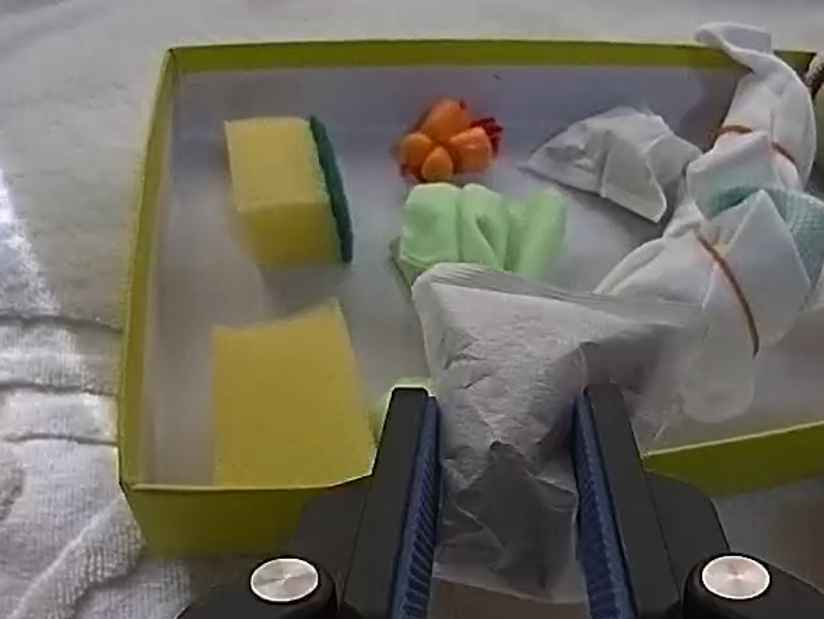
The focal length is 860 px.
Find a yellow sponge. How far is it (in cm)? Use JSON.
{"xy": [287, 385], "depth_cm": 17.6}
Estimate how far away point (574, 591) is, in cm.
11.1
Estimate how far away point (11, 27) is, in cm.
30.6
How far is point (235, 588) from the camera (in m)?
0.08
